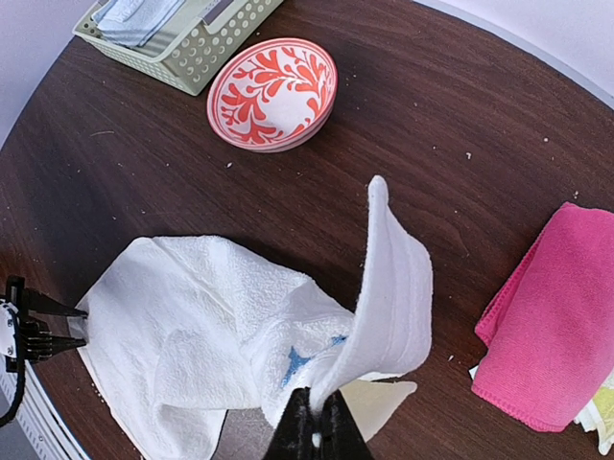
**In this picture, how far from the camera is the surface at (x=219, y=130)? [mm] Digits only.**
251

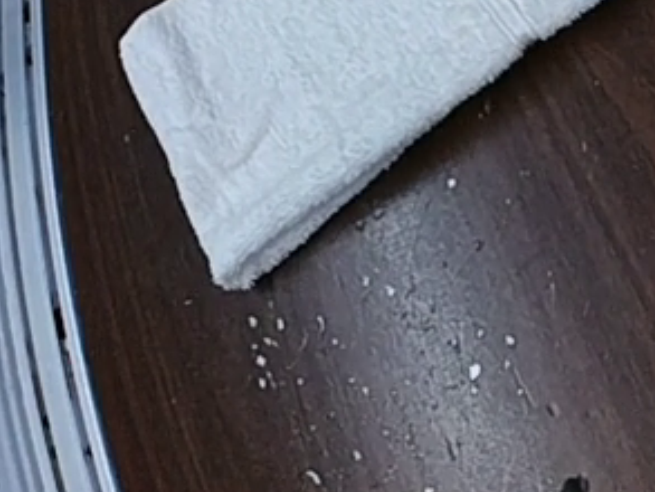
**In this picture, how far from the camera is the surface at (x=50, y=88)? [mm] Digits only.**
384

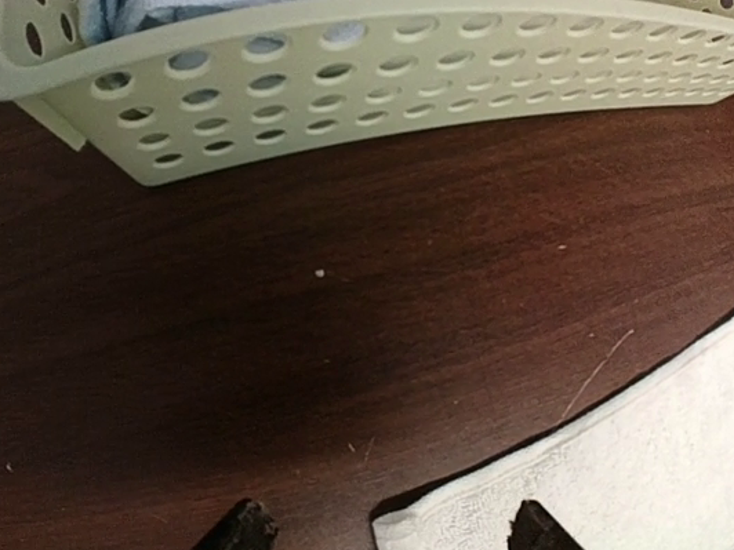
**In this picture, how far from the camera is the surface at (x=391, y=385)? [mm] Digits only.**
144

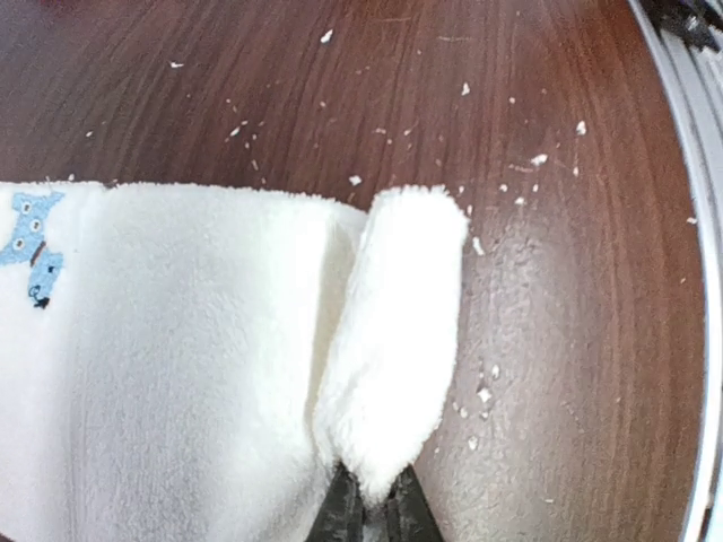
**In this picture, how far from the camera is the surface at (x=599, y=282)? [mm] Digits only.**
120

